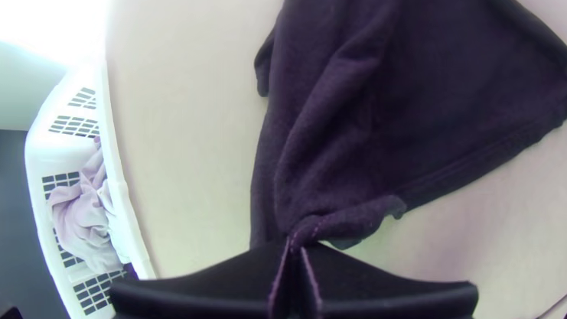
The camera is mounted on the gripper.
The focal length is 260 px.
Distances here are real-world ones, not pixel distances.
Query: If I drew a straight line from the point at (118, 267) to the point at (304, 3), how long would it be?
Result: ~64.5 centimetres
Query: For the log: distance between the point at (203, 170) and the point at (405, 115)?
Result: ~21.0 centimetres
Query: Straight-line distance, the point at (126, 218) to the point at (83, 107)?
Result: ~31.9 centimetres
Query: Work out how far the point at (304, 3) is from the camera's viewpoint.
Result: ~21.0 centimetres
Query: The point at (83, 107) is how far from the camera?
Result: ~42.1 centimetres
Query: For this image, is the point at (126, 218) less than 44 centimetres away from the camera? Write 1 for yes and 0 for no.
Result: 1
